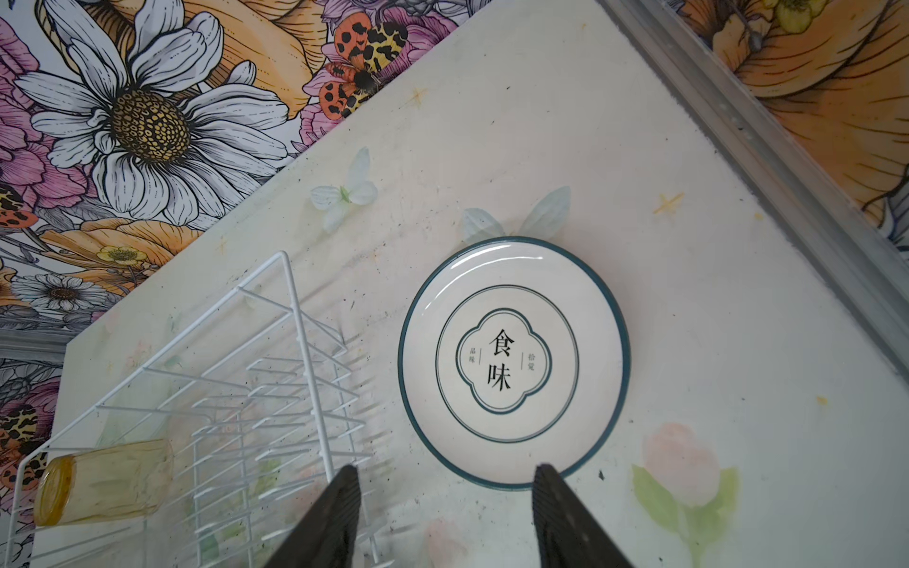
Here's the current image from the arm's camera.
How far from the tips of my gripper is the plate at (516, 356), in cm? 16.6 cm
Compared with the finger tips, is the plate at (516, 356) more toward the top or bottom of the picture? top
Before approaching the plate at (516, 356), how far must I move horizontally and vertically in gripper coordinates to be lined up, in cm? right: 5.8 cm, down: 6.2 cm
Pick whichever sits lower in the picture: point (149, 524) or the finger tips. point (149, 524)
